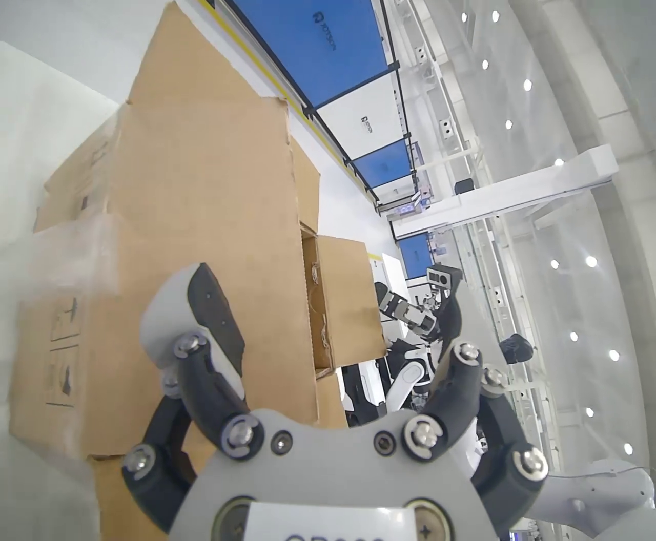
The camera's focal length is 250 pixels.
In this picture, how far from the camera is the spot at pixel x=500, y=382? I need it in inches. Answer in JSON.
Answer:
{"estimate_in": 3.0}
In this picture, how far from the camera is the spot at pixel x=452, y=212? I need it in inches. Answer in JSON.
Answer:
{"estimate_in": 232.7}
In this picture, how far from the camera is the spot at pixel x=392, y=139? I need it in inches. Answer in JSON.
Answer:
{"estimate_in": 149.3}
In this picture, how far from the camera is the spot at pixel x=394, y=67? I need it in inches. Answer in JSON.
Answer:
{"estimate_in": 100.2}
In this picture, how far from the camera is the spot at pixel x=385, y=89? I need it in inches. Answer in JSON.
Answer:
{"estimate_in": 110.6}
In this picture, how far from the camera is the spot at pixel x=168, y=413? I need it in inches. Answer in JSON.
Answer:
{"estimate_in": 3.0}
